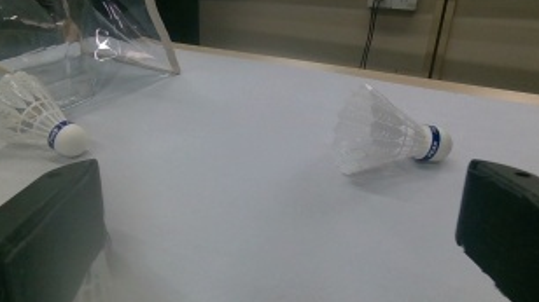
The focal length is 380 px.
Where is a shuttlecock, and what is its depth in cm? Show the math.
Pixel: (21, 117)
Opposite edges: (28, 143), (41, 86)
Size in the image = sqrt((41 - 28)^2 + (143 - 86)^2) = 58 px
True size ≈ 4.8 cm
Depth = focal length * true size / size in the image = 380 * 4.8 / 58 = 31.4 cm
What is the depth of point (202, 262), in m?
0.20
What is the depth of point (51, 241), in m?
0.07
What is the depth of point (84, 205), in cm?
8.2
